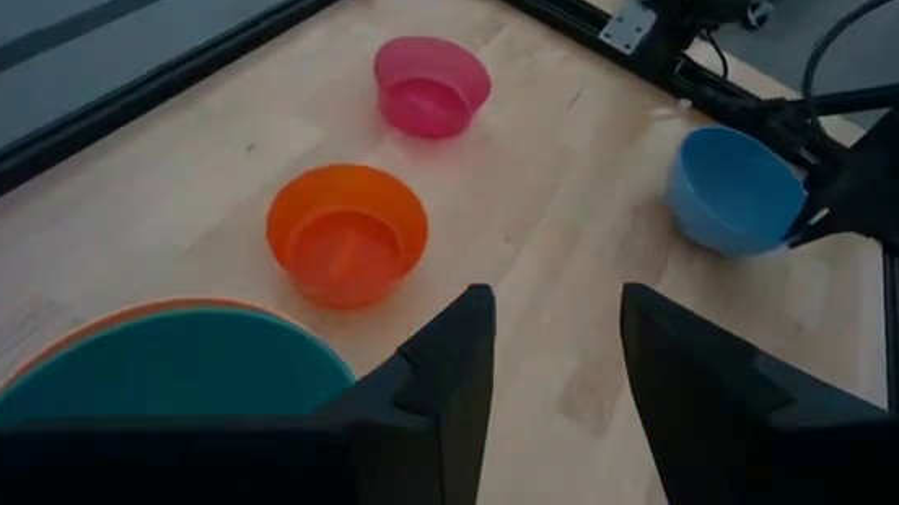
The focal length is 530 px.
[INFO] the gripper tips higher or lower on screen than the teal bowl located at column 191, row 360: higher
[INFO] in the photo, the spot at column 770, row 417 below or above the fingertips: below
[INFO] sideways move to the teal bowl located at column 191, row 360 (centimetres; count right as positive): -18.6
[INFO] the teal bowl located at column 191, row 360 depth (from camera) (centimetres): 28.3
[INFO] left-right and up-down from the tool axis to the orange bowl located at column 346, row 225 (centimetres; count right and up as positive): -15.4, -10.3
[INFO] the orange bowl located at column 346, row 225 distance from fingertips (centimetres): 36.8
